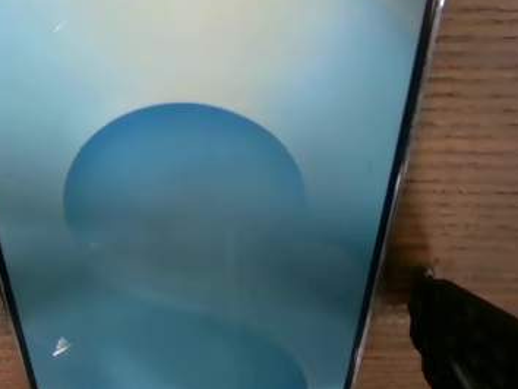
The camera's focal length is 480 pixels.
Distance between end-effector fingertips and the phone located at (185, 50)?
That's about 53mm.

